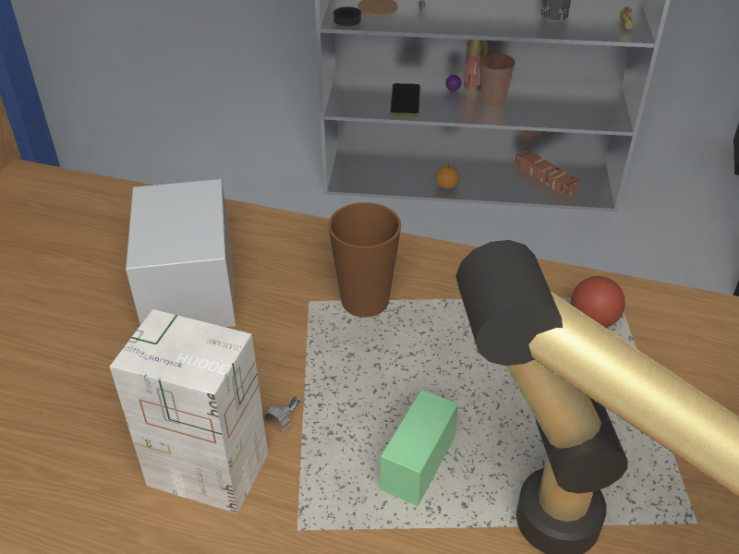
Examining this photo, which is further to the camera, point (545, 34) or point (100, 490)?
point (545, 34)

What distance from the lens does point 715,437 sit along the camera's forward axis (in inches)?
20.32

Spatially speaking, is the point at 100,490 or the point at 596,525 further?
the point at 100,490

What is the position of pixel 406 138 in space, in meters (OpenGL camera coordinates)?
(0.110, 0.407, -2.463)

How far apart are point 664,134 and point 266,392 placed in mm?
2066

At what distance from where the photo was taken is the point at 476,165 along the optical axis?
2.42 m

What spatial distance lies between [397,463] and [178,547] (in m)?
0.20

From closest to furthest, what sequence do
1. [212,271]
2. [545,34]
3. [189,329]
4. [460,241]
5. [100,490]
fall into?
[189,329] → [100,490] → [212,271] → [545,34] → [460,241]

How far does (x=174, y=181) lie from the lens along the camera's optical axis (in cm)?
237.9

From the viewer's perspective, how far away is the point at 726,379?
856mm

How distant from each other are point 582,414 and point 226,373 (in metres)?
0.27

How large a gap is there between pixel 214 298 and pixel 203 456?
22.7 centimetres

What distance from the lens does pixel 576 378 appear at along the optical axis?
1.726ft

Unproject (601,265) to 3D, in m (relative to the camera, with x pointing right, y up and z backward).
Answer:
(0.586, 0.029, -2.108)

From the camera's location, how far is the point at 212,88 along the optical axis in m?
2.77

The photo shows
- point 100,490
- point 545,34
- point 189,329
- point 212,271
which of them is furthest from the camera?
point 545,34

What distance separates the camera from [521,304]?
0.50 m

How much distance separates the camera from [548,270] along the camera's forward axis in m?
0.98

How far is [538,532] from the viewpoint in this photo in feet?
2.28

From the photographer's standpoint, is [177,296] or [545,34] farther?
[545,34]

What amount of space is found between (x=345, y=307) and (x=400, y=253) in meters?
0.12

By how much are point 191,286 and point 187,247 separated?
41 millimetres

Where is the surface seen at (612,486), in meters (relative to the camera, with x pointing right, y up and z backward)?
(0.221, -0.190, -0.761)
